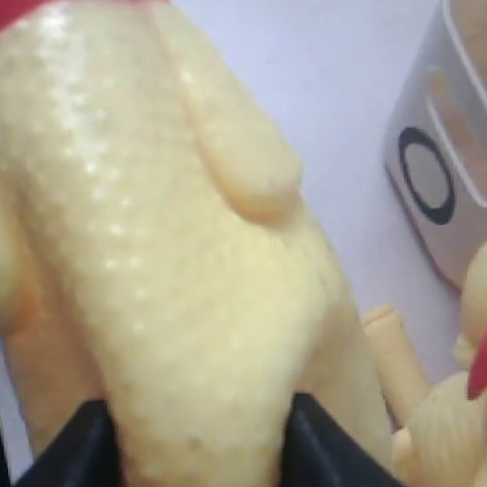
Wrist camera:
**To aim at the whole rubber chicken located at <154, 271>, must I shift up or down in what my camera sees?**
up

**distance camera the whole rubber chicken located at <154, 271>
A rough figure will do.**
10 centimeters

